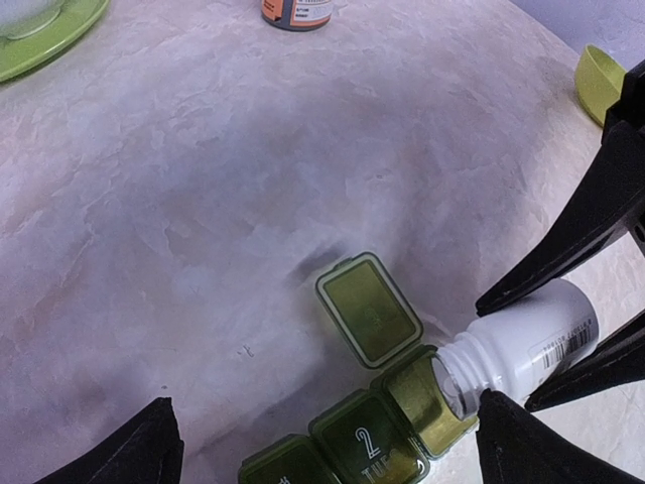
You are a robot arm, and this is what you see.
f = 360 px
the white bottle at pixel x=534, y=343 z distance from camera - 9.1 cm
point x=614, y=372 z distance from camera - 7.3 cm
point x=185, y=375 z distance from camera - 12.5 cm
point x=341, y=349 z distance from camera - 14.2 cm
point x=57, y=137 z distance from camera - 15.5 cm
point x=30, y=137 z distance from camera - 15.2 cm
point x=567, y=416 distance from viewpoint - 14.6 cm
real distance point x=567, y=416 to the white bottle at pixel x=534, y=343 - 10.9 cm
